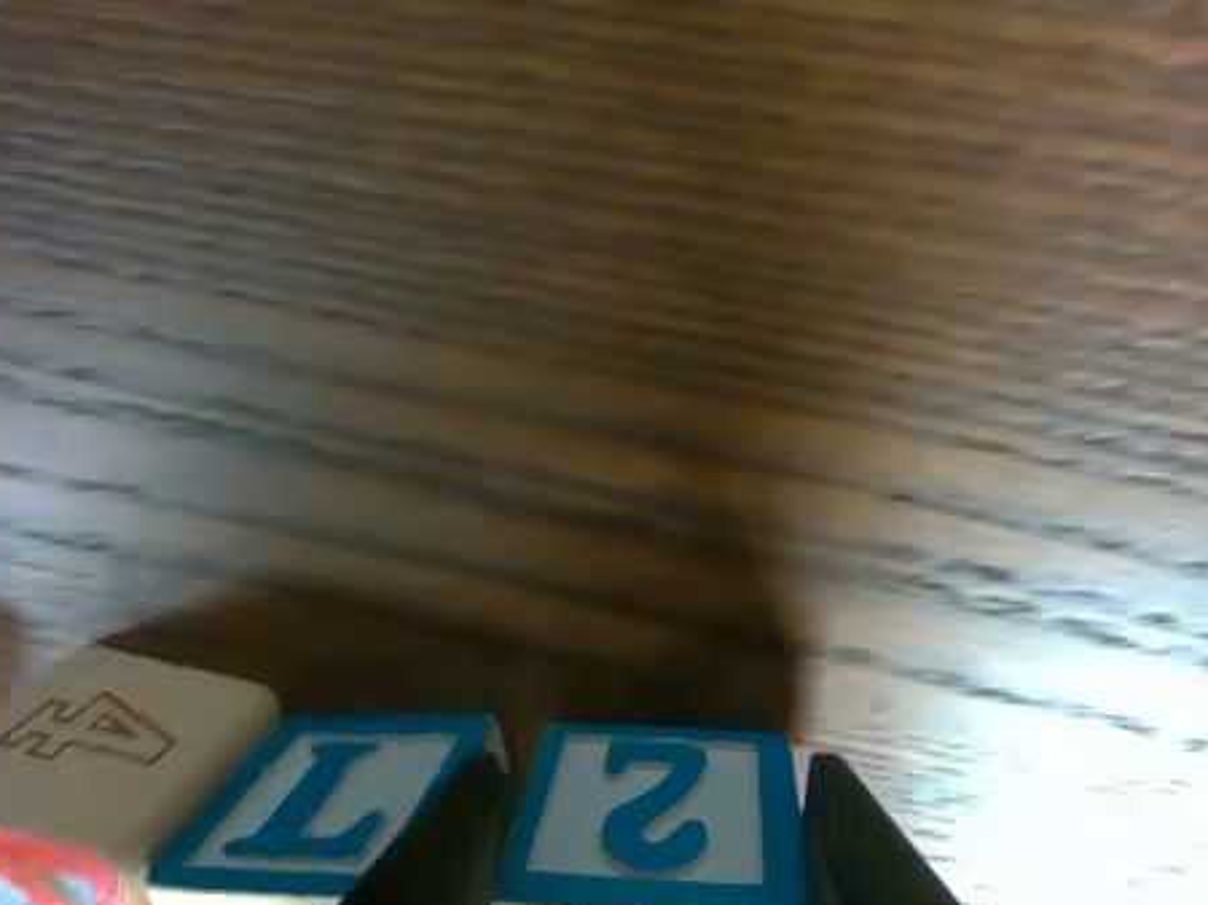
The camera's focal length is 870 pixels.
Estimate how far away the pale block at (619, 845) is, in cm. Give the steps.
True size ≈ 2.7 cm
Edge pixels: (511, 845), (801, 845)
Size in the image = 801 - 511 = 290 px
Depth = focal length · true size / size in the image = 870 · 2.7 / 290 = 8.1 cm
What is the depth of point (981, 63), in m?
0.08
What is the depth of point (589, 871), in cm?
7.8
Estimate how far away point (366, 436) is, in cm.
10.0
